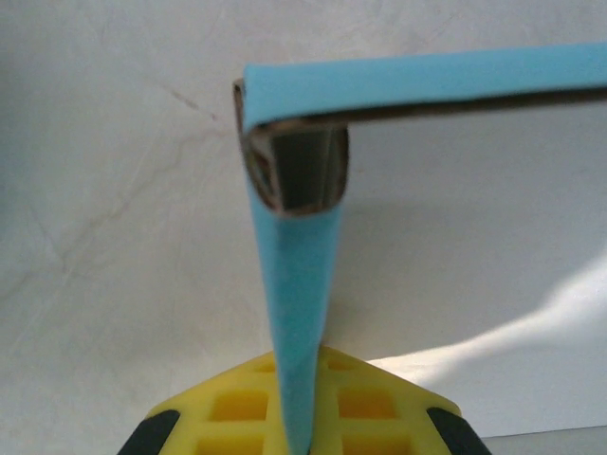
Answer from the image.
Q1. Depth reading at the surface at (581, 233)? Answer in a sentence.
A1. The depth of the surface at (581, 233) is 163 mm.

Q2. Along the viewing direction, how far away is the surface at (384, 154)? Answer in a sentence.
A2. The surface at (384, 154) appears at a camera distance of 147 mm.

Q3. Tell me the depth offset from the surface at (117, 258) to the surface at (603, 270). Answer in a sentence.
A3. The additional distance from the camera to the surface at (603, 270), beyond the surface at (117, 258), is 43 mm.

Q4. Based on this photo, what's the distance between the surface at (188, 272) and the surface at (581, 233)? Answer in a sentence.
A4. The 3D distance between the surface at (188, 272) and the surface at (581, 233) comes to 167 mm.

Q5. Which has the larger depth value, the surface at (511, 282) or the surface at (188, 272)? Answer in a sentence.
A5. Measured from the camera, the farther of the surface at (511, 282) and the surface at (188, 272) is the surface at (511, 282).

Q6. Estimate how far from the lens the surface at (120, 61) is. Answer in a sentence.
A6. By my estimate, the surface at (120, 61) is 125 mm from the camera.

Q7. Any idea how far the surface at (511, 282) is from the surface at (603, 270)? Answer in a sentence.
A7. The distance from the surface at (511, 282) to the surface at (603, 270) is 47 mm.

